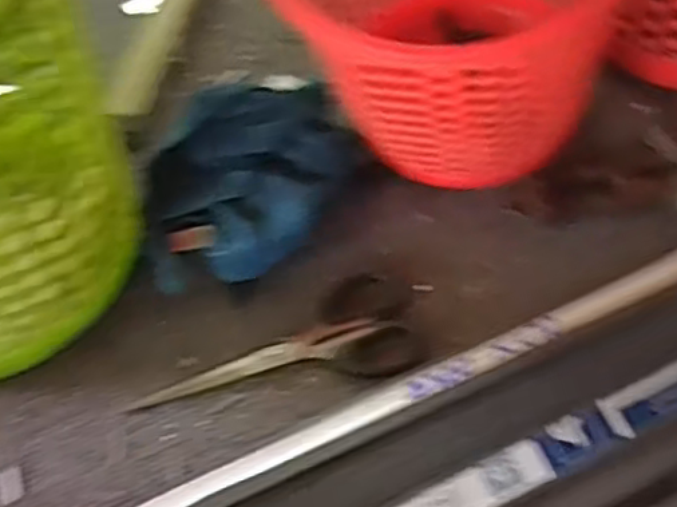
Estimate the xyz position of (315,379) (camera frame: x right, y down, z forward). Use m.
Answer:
(-0.013, 0.071, 0.497)

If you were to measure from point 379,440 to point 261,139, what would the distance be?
0.19 meters

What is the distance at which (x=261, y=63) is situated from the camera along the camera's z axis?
25.13 inches

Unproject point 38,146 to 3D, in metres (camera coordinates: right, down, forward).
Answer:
(-0.139, -0.050, 0.403)

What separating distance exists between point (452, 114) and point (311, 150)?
107 millimetres

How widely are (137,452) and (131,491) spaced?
0.02 m

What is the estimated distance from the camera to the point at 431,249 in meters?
0.53

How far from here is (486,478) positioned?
441 millimetres

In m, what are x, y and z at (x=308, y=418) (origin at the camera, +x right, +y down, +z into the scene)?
(-0.016, 0.089, 0.475)

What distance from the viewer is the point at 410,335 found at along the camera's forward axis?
50.3 centimetres

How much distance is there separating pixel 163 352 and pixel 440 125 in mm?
215

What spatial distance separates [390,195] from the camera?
0.57 metres

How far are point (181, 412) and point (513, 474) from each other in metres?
0.19

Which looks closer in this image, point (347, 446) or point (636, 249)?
point (347, 446)

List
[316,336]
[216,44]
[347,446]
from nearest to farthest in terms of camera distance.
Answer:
[347,446] → [316,336] → [216,44]

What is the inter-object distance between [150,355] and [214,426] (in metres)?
0.07

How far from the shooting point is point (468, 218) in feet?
1.77

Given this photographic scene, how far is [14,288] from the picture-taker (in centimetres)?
44.3

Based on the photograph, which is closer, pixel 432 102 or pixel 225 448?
pixel 432 102

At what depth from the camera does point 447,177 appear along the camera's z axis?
20.70 inches

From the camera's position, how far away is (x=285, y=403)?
49.0 centimetres

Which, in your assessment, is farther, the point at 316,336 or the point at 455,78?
the point at 316,336

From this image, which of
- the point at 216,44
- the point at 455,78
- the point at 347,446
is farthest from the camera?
the point at 216,44
